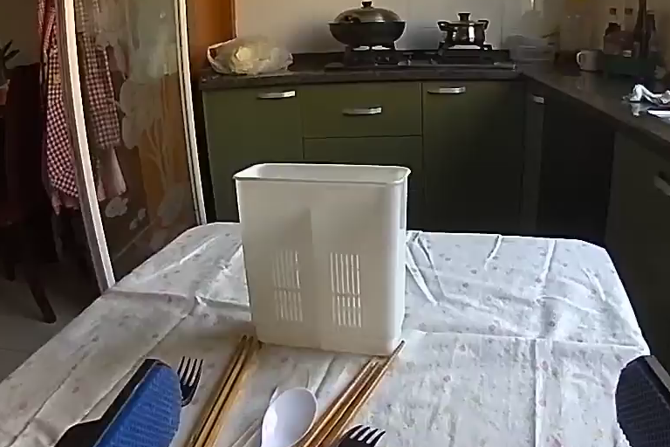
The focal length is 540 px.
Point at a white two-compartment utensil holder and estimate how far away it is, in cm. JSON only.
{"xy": [320, 228], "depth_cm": 43.4}
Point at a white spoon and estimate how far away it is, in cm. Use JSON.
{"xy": [291, 409], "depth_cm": 39.4}
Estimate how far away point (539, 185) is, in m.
1.895
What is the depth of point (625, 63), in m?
1.867
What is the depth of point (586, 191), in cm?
140.2
